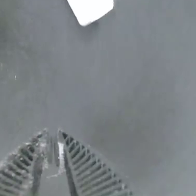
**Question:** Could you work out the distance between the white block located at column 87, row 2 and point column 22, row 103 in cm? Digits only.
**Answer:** 10

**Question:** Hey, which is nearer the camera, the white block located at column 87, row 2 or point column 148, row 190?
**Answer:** white block located at column 87, row 2

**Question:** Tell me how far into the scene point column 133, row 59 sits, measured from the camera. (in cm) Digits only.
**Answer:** 23

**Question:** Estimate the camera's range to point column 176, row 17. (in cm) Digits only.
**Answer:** 24

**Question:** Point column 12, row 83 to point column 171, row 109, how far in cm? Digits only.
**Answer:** 17

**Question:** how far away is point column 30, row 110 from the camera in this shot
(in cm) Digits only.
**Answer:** 21

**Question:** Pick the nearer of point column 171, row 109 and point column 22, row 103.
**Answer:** point column 22, row 103

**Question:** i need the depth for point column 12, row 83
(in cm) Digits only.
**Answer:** 20

